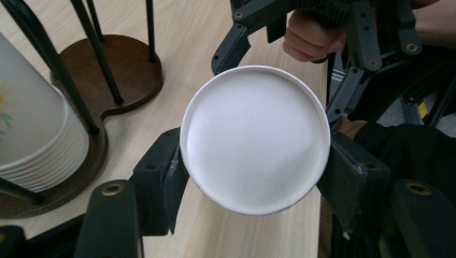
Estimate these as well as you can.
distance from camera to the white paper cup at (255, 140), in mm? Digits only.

82

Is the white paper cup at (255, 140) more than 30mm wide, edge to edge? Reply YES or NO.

YES.

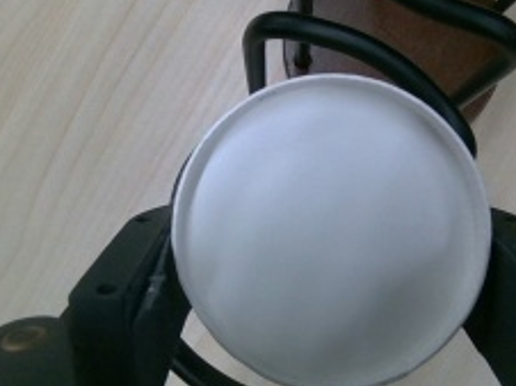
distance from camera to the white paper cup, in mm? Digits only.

81

